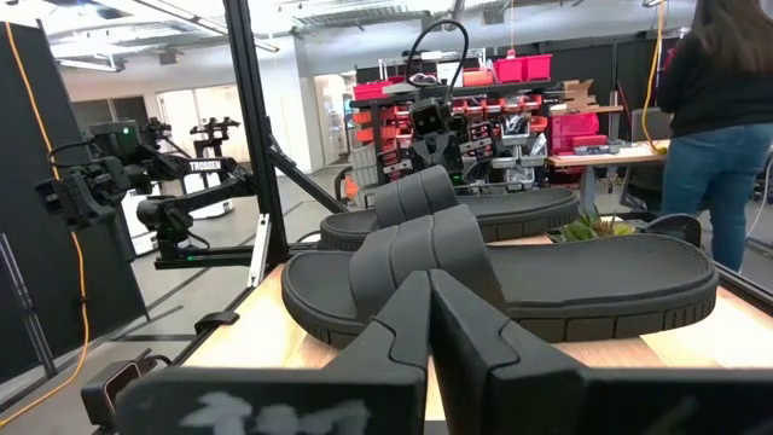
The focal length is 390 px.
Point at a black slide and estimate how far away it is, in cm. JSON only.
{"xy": [616, 288], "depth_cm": 24.1}
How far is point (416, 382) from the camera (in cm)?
3.5
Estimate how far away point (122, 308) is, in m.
2.349
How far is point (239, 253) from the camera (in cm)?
84.7
